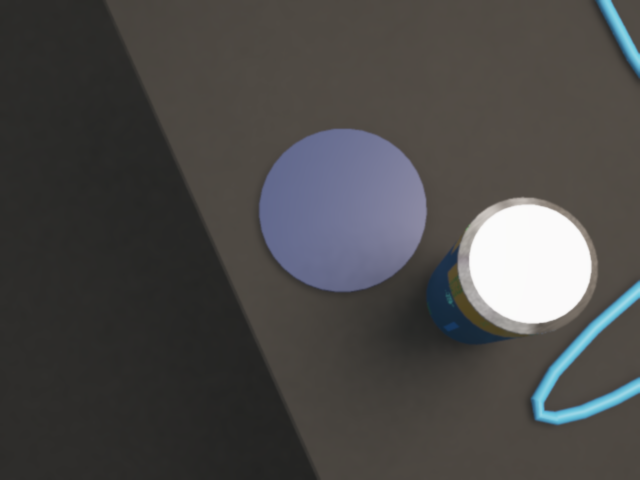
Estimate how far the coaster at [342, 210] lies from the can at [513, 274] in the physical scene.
The can at [513, 274] and the coaster at [342, 210] are 6.2 inches apart.
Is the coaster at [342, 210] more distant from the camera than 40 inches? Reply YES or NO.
NO
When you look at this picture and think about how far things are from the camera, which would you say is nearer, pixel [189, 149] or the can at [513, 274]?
Checking pixel [189, 149] against the can at [513, 274], the one with less depth is the can at [513, 274].
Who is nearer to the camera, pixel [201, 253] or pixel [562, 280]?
Between pixel [201, 253] and pixel [562, 280], the one more in the foreground is pixel [562, 280].
